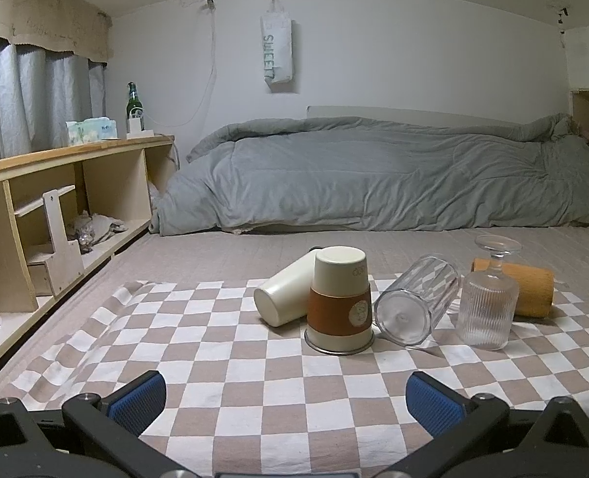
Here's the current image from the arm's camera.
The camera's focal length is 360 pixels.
1. depth of the point seen at [339, 299]
Roughly is fine. Spell it out.
thirty-eight centimetres
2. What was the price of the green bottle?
The photo cannot show that.
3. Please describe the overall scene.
Several cups and clear glasses, some upright or inverted and others lying on their sides, are arranged on a brown and white checkered cloth. Behind them, a grey quilt lies against a pale wall, and a wooden shelf unit stands on the left beside a grey curtain. Two dark gripper fingers with blue pads are visible at the bottom of the view.
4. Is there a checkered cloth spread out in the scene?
Yes, a checkered cloth is spread out in the foreground.
